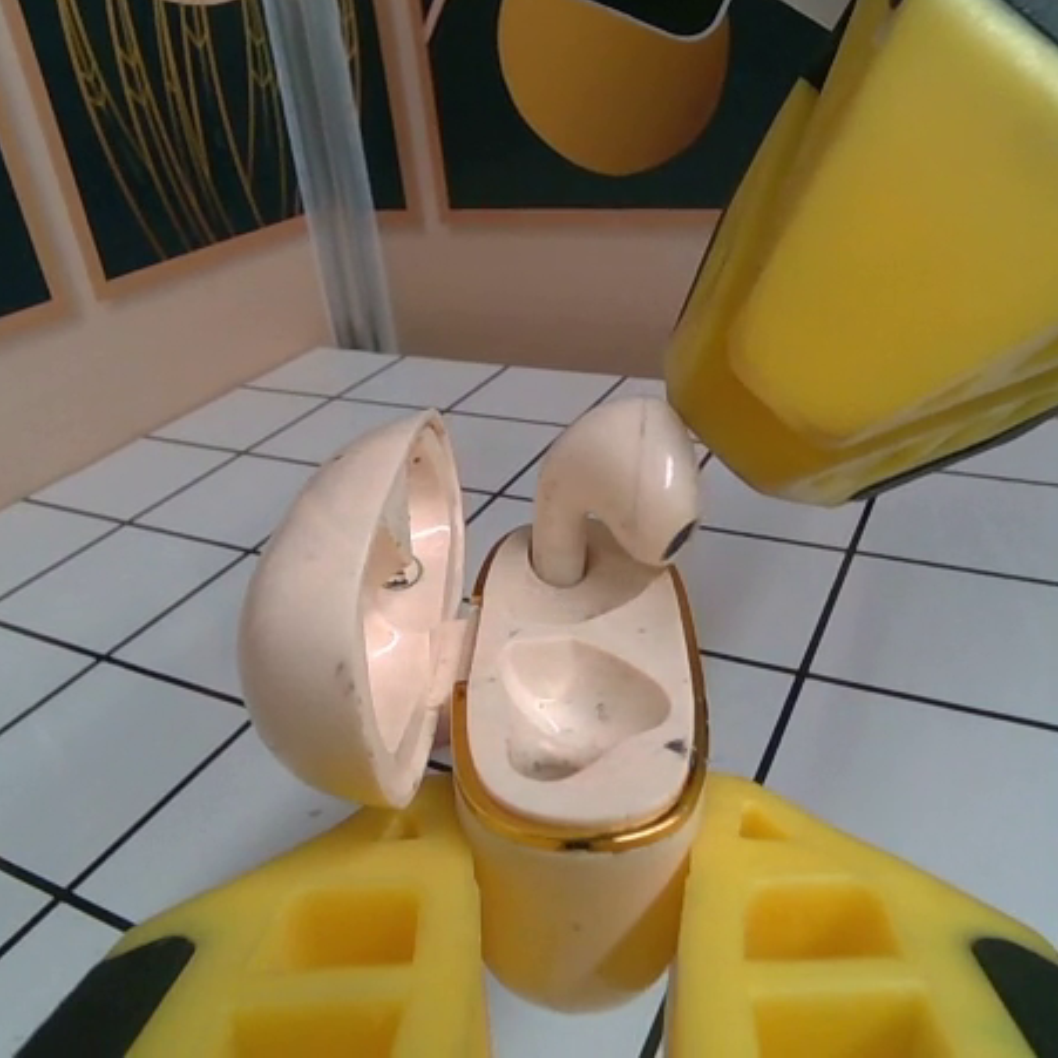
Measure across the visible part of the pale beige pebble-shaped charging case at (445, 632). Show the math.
True size: about 4.5 cm
Edge pixels: (305, 491), (683, 870)
Apparent size = sqrt((683 - 305)^2 + (870 - 491)^2) = 535 px
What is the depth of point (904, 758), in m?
0.332
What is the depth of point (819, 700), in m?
0.363
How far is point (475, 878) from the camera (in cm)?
7.0
